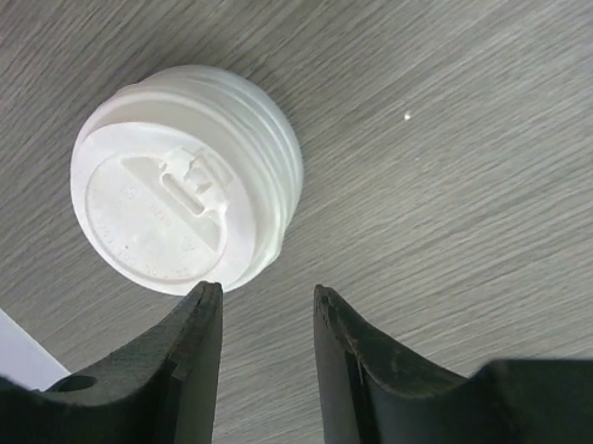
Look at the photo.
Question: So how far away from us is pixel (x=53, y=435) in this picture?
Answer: 1.6in

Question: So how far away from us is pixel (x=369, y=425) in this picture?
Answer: 2.6in

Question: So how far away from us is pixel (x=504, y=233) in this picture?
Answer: 8.1in

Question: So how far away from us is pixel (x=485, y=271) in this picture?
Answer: 8.5in

